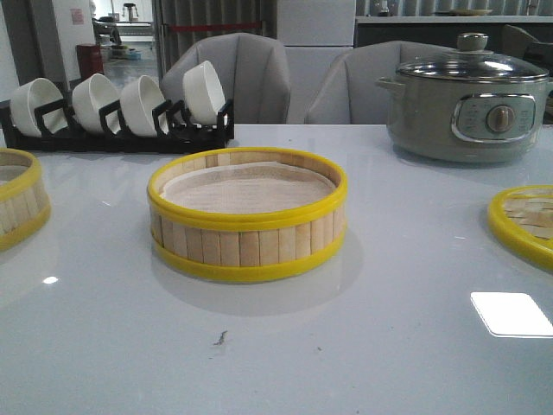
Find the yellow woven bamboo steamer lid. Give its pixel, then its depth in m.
(522, 217), 0.471 m
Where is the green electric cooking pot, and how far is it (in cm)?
(493, 119), 62.4 cm
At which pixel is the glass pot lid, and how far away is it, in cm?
(472, 60), 69.8 cm
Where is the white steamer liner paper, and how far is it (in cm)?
(244, 188), 54.6 cm
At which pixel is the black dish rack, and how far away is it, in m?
(170, 135), 0.755 m
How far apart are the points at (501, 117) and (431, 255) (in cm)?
29.6
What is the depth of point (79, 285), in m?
0.404
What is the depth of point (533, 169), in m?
0.695
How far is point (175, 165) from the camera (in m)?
0.522
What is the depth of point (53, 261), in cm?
44.2
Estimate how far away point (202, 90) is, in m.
0.719
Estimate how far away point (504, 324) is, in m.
0.350
